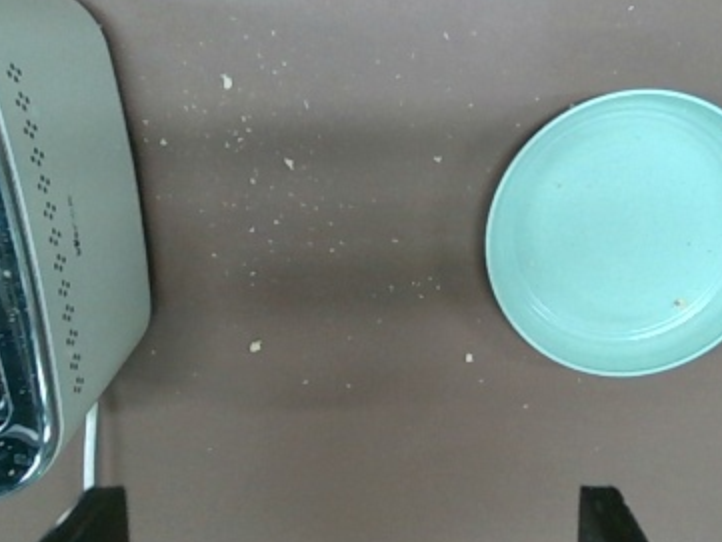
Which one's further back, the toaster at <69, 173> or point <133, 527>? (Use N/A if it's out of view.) point <133, 527>
